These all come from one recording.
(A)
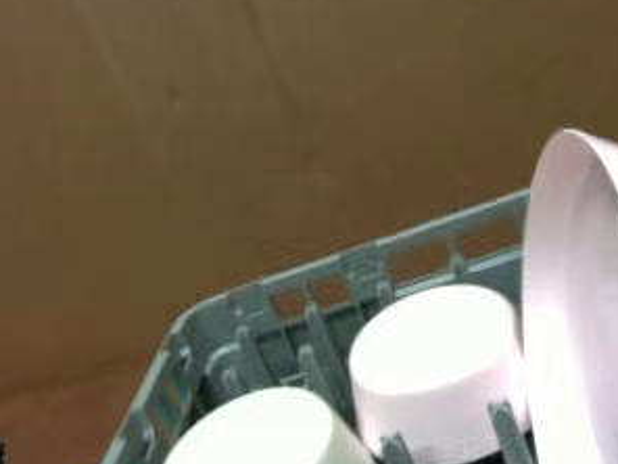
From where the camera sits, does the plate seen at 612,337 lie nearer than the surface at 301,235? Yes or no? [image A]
Yes
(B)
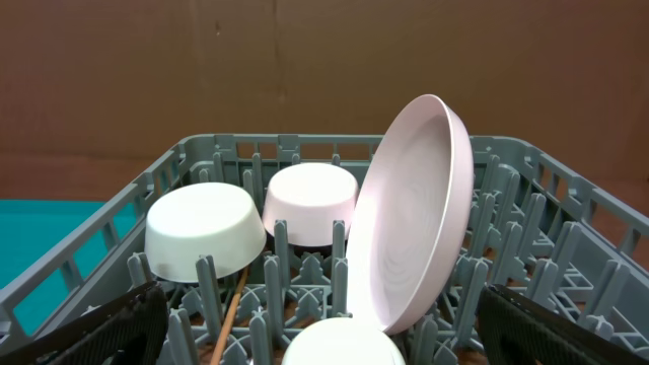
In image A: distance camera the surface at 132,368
That's 74.0 cm.
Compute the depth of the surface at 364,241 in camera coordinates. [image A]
64.1 cm or so.
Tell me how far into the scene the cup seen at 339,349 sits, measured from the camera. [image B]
The depth is 15.0 cm.
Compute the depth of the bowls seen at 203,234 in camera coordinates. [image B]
I'd estimate 28.0 cm.
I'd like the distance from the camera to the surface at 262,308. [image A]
Looks like 52.8 cm.
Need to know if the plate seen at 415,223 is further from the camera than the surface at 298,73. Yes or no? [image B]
No
